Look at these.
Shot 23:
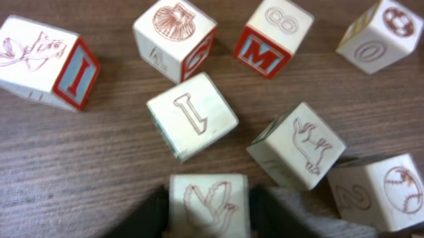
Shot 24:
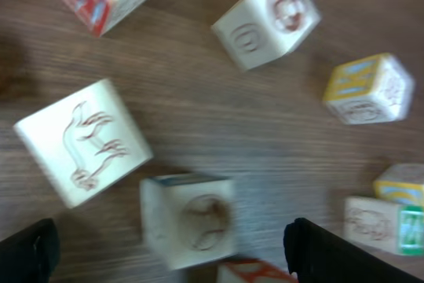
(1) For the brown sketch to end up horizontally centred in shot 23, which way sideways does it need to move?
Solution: Left.
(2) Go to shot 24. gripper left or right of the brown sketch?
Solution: Right.
